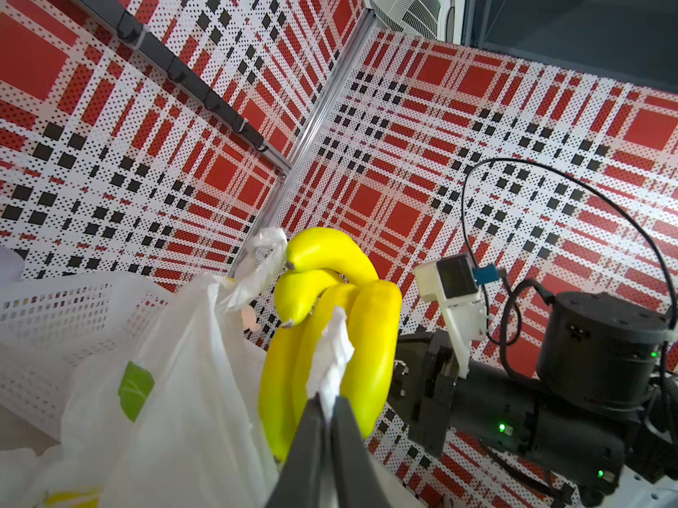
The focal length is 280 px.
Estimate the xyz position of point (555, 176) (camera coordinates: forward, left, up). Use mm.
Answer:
(658, -479, 161)

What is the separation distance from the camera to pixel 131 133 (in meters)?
0.490

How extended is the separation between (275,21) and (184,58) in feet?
0.756

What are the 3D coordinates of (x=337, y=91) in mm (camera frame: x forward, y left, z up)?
(856, 6, 459)

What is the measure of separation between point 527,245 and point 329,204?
48.9cm

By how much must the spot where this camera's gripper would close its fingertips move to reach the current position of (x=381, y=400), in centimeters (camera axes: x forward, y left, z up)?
(6.0, -2.7, -2.4)

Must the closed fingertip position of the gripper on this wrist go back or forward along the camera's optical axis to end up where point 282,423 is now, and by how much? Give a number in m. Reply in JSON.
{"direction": "forward", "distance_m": 0.068}

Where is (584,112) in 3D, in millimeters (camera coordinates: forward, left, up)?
(657, -542, 293)

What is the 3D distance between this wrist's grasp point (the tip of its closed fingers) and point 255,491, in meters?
0.107

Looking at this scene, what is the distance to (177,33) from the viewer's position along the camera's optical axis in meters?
0.470

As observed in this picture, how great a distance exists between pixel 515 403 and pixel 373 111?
0.773 m

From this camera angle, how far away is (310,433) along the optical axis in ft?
0.253

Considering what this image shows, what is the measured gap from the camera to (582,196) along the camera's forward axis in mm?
637

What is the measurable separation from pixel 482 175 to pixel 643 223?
307 mm

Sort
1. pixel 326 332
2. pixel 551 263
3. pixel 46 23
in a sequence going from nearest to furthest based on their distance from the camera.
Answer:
pixel 326 332, pixel 46 23, pixel 551 263

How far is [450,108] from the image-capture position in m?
0.753

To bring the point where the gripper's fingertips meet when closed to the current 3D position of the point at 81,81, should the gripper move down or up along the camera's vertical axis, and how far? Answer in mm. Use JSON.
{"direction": "up", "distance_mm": 291}

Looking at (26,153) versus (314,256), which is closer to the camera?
(314,256)

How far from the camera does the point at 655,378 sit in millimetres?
191

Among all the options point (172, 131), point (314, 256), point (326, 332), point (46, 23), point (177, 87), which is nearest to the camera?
point (326, 332)

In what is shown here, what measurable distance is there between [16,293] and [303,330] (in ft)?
1.284

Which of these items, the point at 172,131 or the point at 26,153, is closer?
the point at 26,153

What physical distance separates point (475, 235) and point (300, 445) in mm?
709

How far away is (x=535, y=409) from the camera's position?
221 millimetres

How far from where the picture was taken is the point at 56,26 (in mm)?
358

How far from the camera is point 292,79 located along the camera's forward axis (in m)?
0.728

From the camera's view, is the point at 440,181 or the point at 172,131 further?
the point at 440,181
